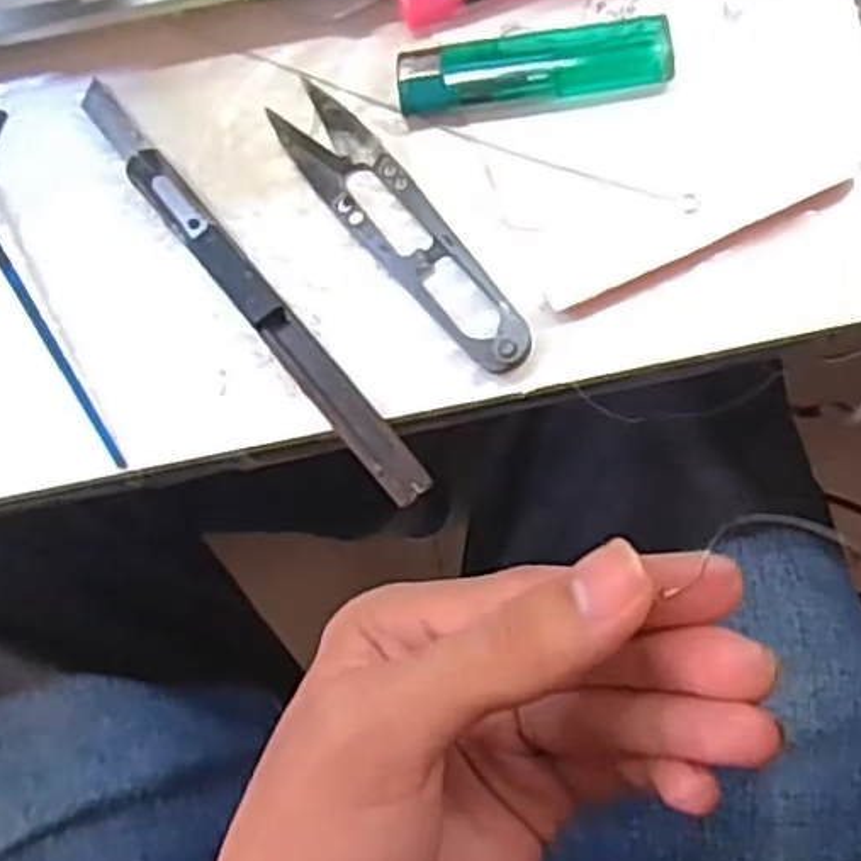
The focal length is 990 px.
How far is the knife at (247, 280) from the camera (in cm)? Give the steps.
Edges: (83, 95), (418, 497)
Real size parallel to the image plane ≈ 14.8 cm
Size in pixels = √((418 - 83)² + (497 - 95)²) = 523 px
Distance from the camera = focal length × real size / size in pixels = 990 × 14.8 / 523 = 28.0 cm
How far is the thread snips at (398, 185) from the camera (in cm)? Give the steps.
Edges: (302, 81), (530, 354)
Real size parallel to the image plane ≈ 10.1 cm
Size in pixels = √((530 - 302)² + (354 - 81)²) = 356 px
Distance from the camera = focal length × real size / size in pixels = 990 × 10.1 / 356 = 28.1 cm
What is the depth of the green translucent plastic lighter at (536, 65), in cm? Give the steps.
Edges: (396, 86), (673, 50)
Real size parallel to the image plane ≈ 8.0 cm
Size in pixels = √((673 - 396)² + (86 - 50)²) = 279 px
Distance from the camera = focal length × real size / size in pixels = 990 × 8.0 / 279 = 28.4 cm
